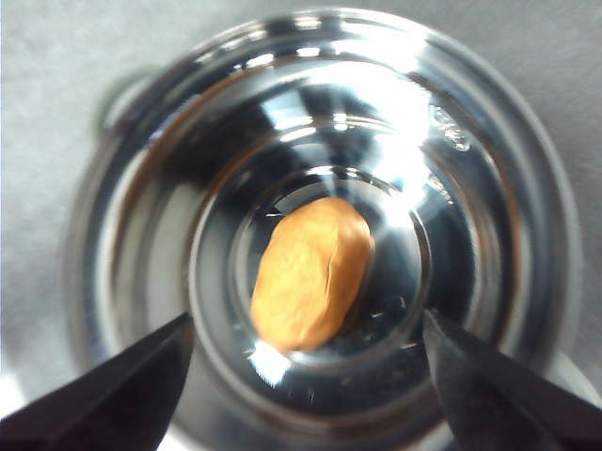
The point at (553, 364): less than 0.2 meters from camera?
yes
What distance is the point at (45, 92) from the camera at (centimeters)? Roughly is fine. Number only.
43
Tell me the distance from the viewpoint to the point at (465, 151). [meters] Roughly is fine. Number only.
0.20
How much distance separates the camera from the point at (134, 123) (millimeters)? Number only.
231
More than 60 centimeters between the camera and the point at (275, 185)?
no
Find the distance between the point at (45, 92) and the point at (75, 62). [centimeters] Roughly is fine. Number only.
4
